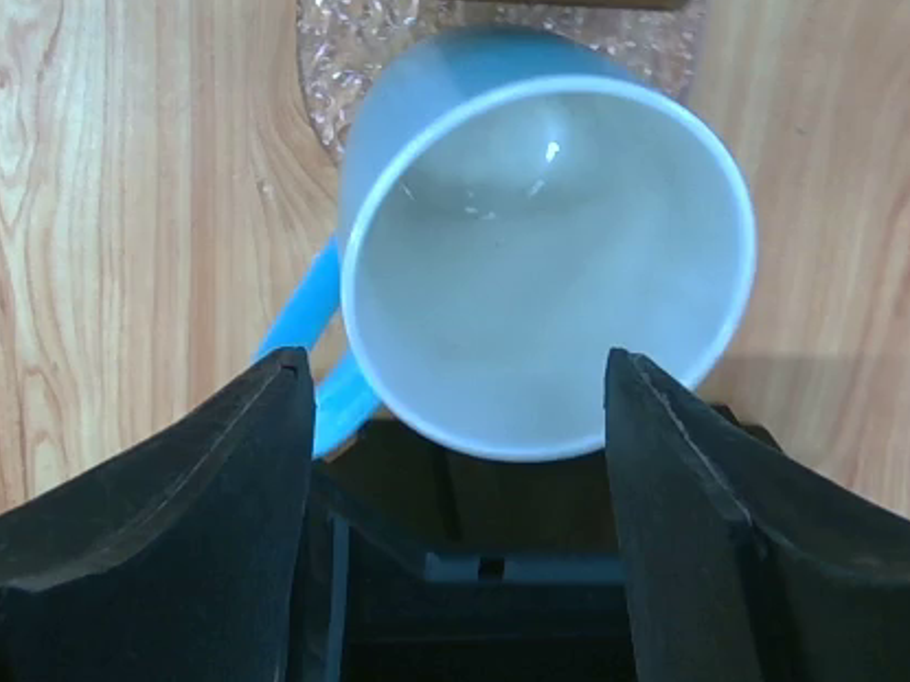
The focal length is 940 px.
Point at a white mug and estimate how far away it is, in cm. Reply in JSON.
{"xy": [542, 242], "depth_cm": 24.9}
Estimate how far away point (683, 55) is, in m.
0.281
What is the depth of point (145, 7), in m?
0.254
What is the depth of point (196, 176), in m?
0.275
